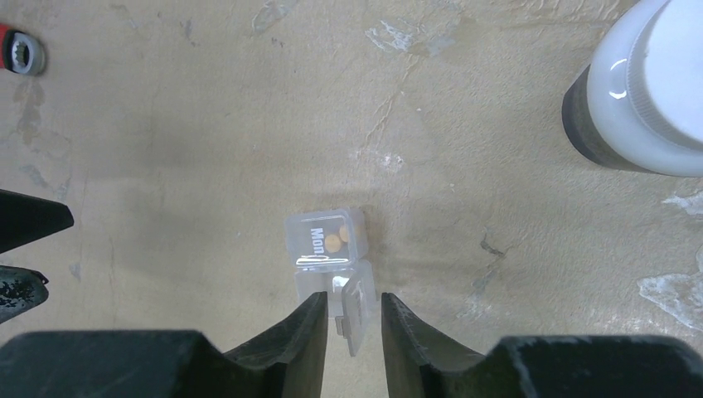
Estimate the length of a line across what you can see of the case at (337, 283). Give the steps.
Real size ≈ 4.1 cm
Edge pixels: (297, 290), (373, 277)
Apparent size = √((373 − 297)² + (290 − 277)²) = 77 px
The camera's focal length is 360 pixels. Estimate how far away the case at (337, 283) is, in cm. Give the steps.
Depth = focal length × real size ÷ apparent size = 360 × 4.1 ÷ 77 = 19.2 cm
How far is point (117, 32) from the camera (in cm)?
25.8
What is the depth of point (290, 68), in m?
0.21
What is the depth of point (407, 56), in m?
0.18
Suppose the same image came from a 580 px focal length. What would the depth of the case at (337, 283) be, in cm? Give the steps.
Depth = focal length × real size ÷ apparent size = 580 × 4.1 ÷ 77 = 30.9 cm
